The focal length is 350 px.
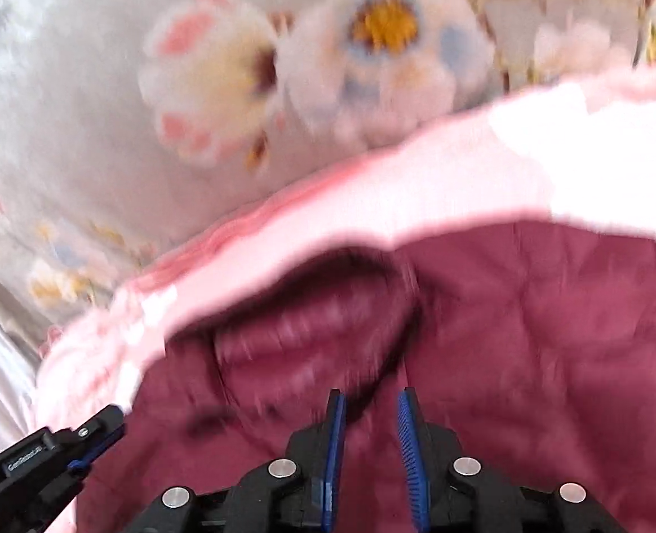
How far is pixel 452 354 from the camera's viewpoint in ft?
0.481

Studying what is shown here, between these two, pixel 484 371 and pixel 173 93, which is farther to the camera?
pixel 173 93

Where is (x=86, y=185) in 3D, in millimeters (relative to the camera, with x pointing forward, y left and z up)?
(401, 348, 128)

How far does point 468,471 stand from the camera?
65 millimetres

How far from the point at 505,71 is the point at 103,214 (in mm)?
571

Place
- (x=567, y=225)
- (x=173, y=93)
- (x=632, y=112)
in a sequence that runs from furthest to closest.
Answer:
(x=173, y=93), (x=632, y=112), (x=567, y=225)

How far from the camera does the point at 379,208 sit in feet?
1.054

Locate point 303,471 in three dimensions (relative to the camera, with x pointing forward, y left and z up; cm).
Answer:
(7.4, 0.7, -4.9)

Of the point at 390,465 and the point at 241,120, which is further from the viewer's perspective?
the point at 241,120

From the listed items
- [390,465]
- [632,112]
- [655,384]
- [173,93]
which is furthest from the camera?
[173,93]

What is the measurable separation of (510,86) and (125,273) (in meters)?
0.660

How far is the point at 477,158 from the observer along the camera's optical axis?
0.298 m

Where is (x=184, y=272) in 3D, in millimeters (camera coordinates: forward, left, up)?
(508, 223, -5)

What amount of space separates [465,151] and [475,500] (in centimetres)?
32.5

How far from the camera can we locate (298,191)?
427 mm

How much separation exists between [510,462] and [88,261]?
672 mm

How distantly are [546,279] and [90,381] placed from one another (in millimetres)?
637

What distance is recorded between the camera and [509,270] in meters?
0.164

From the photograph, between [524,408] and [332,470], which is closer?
[332,470]

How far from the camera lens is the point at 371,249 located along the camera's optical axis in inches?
7.82

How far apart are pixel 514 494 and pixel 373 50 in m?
0.365

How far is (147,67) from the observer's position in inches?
11.22

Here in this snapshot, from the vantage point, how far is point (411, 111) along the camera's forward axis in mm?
362
